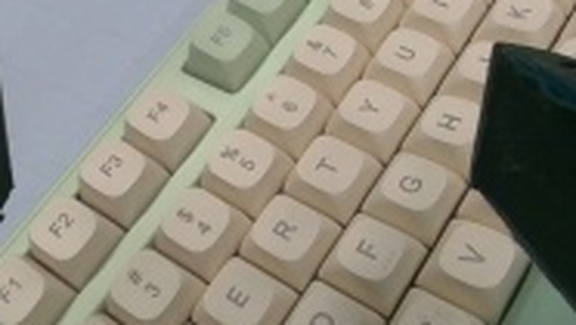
Operator: Please determine whether the spot at [503, 78] is closer to the camera than the spot at [416, 227]. Format: JSON
Robot: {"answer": true}
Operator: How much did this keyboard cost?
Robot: I can't tell the keyboard's price from the photo.
Operator: which one closer to camera, the spot at [472, 57] or the spot at [44, 91]? Format: JSON
Robot: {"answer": "spot at [472, 57]"}
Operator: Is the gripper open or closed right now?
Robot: It looks open.
Operator: Camera-to-spot at [450, 221] range in cm? Format: JSON
Robot: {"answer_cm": 16}
Operator: Tell me if the letter keys at [280, 224] is nearer to the camera than 31 centimetres. Format: JSON
Robot: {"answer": true}
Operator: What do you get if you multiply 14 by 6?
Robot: 84
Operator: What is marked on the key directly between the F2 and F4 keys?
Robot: It is marked with F3.
